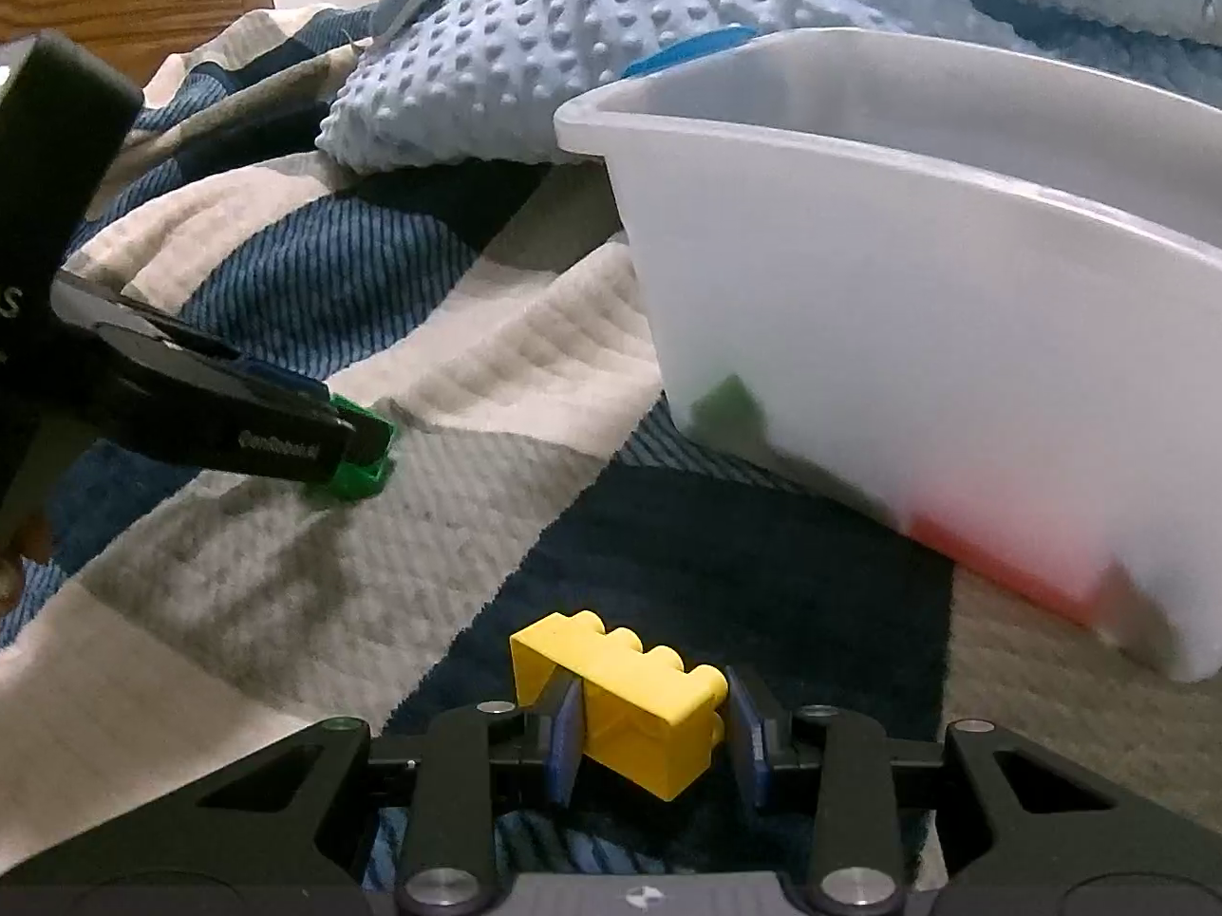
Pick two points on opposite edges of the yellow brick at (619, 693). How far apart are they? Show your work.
Real size ≈ 4.7 cm
Edge pixels: (516, 633), (714, 749)
Size in the image = sqrt((714 - 516)^2 + (749 - 633)^2) = 229 px
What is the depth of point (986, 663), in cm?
18.7
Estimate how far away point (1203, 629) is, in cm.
16.1
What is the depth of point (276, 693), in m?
0.18
